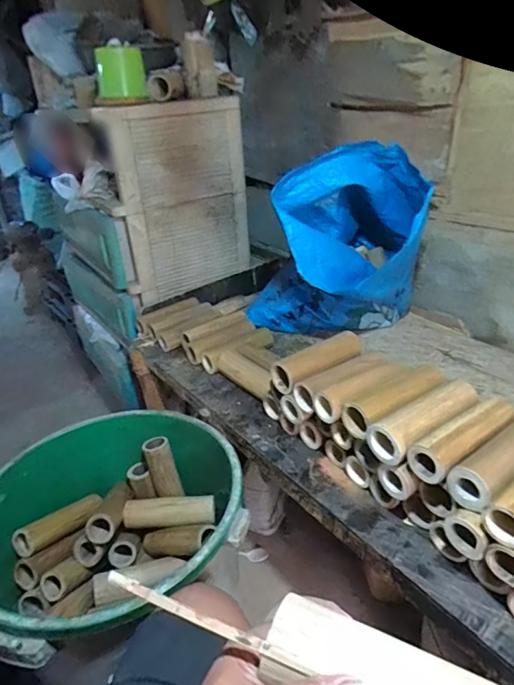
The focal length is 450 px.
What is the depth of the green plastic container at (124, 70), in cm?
104.8
